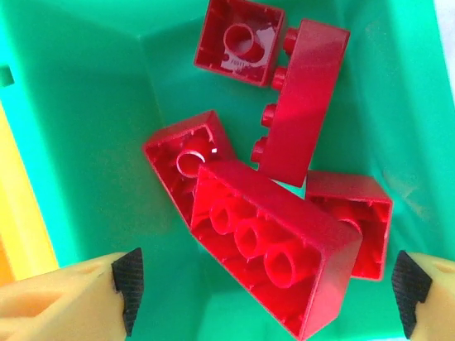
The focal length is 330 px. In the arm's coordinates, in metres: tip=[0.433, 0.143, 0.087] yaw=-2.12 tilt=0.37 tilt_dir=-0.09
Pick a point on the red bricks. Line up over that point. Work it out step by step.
Red bricks: pixel (281, 251)
Going straight down, the gripper lands at: (272, 253)
Gap right in the picture ~ 0.003 m
Gap up in the picture ~ 0.002 m
Picture right, in the arm's axes = (cos(yaw), sin(yaw)) = (cos(-2.12), sin(-2.12)) = (-0.522, -0.853)
Picture up, in the arm's axes = (-sin(yaw), cos(yaw)) = (0.853, -0.522)
Move = gap right * picture right + gap up * picture up = 0.003 * (-0.522, -0.853) + 0.002 * (0.853, -0.522) = (0.000, -0.004) m
Target = tip + move = (0.433, 0.143) + (0.000, -0.004) = (0.433, 0.139) m
Length of the move = sqrt(0.000**2 + (-0.004)**2) = 0.004 m
Lined up before the move (within 0.02 m)? 0.004 < 0.02, so yes
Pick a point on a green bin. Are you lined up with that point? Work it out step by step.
Green bin: pixel (74, 108)
Going straight down, the gripper lands at: (272, 253)
Gap right in the picture ~ -0.072 m
Gap up in the picture ~ 0.046 m
Picture right, in the arm's axes = (cos(yaw), sin(yaw)) = (cos(-2.12), sin(-2.12)) = (-0.522, -0.853)
Picture up, in the arm's axes = (-sin(yaw), cos(yaw)) = (0.853, -0.522)
Move = gap right * picture right + gap up * picture up = -0.072 * (-0.522, -0.853) + 0.046 * (0.853, -0.522) = (0.077, 0.037) m
Target = tip + move = (0.433, 0.143) + (0.077, 0.037) = (0.510, 0.180) m
Length of the move = sqrt(0.077**2 + 0.037**2) = 0.085 m
Lined up (within 0.02 m)? 0.085 >= 0.02, so no
